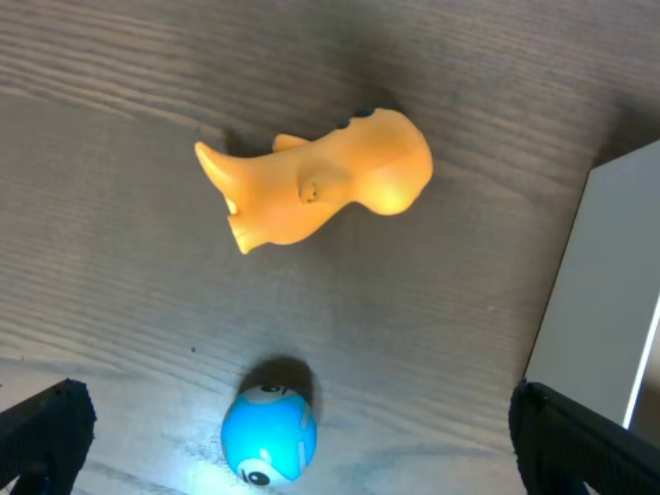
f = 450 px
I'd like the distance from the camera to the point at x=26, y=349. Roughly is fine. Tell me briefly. About 0.30 m.
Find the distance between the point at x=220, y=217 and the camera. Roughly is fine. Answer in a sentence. The camera is 0.32 m from the point at x=220, y=217.
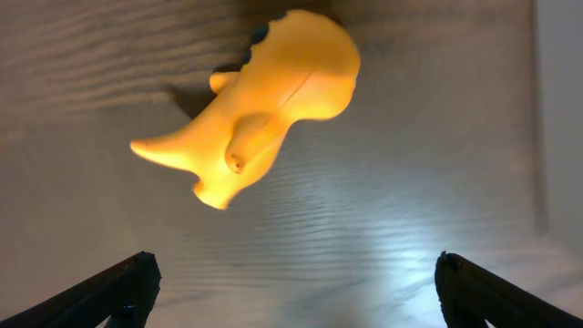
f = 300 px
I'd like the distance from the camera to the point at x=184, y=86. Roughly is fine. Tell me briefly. About 0.24 m.
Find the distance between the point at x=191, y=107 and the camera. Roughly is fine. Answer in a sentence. The camera is 0.24 m from the point at x=191, y=107.
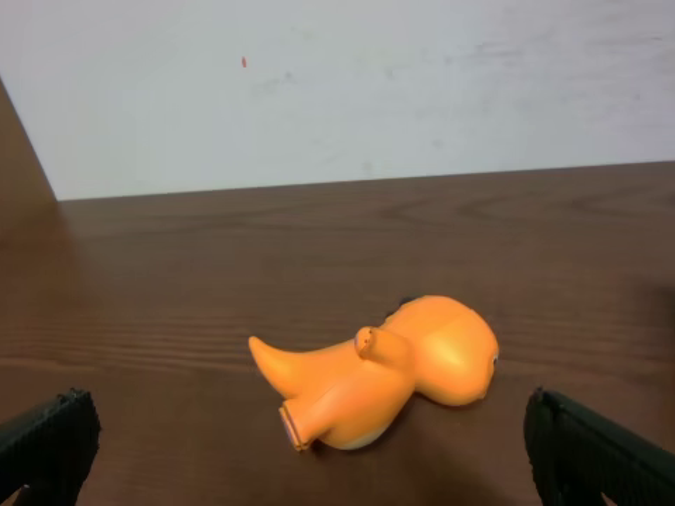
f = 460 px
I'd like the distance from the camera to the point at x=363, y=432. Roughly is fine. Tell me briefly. About 0.25 m.
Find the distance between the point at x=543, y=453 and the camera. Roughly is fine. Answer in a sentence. The camera is 0.09 m from the point at x=543, y=453.
